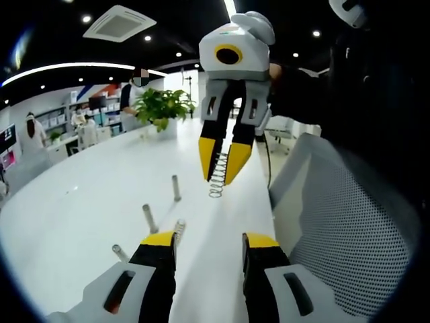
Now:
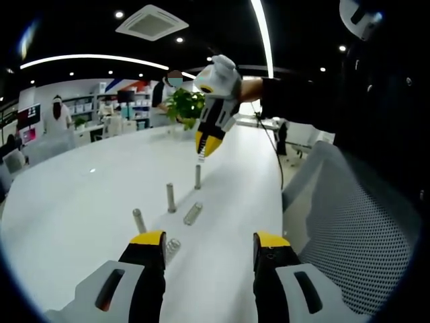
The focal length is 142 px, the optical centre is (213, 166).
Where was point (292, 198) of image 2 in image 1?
[280, 196]
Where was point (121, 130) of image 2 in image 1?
[96, 138]
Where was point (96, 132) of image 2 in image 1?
[71, 144]
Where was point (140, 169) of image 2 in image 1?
[116, 184]
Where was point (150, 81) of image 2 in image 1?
[120, 84]
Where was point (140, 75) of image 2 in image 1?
[110, 78]
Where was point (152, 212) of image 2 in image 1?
[135, 235]
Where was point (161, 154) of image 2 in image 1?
[136, 162]
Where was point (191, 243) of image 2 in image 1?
[182, 265]
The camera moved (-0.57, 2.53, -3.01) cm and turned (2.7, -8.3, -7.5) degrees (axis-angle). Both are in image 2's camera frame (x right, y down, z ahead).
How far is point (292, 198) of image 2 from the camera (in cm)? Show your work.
Same point in image 1: (280, 196)
Lens distortion: too large to triangulate
Depth ≈ 30.0 cm
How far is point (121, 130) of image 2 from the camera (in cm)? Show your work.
Same point in image 1: (96, 138)
Lens distortion: too large to triangulate
Depth ≈ 240.4 cm
